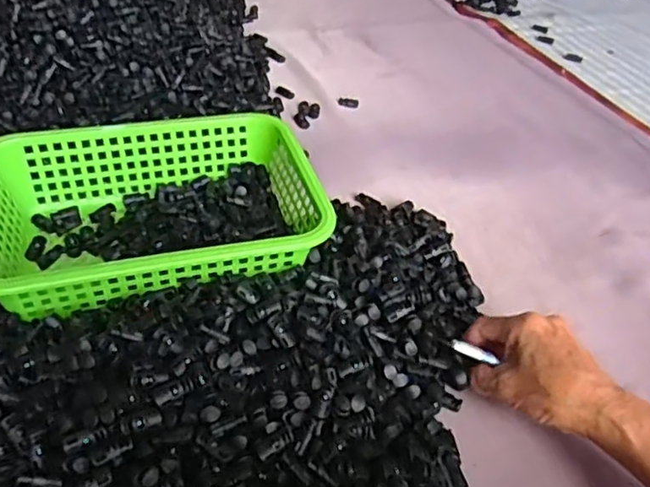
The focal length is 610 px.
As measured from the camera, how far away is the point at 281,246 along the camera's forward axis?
1.707 feet

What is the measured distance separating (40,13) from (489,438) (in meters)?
0.66

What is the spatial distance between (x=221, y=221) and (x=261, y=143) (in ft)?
0.40

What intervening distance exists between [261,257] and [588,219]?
1.281 feet

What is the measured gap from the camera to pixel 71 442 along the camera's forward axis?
37.2cm

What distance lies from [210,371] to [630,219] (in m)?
0.52

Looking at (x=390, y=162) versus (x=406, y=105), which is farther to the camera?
(x=406, y=105)

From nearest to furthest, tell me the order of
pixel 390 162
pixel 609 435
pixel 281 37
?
pixel 609 435, pixel 390 162, pixel 281 37

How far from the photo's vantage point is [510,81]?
0.97 m

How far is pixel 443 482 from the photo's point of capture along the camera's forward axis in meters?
0.42

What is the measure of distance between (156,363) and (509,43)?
37.13 inches

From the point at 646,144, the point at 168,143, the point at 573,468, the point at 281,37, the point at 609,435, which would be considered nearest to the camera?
the point at 609,435

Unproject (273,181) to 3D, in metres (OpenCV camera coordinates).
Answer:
(-0.054, -0.066, 0.648)

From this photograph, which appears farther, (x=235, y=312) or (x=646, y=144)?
(x=646, y=144)

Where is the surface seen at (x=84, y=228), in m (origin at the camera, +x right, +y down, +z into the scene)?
(-0.238, -0.015, 0.606)

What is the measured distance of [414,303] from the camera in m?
0.51

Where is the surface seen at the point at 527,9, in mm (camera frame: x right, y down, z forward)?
(434, -501, 1326)

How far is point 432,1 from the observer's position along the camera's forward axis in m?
1.32

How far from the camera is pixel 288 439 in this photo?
40.5 centimetres

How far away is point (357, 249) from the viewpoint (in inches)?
22.24

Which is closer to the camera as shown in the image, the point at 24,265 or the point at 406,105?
the point at 24,265

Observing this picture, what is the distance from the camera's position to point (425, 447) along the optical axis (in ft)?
1.39

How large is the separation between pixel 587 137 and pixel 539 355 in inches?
21.07
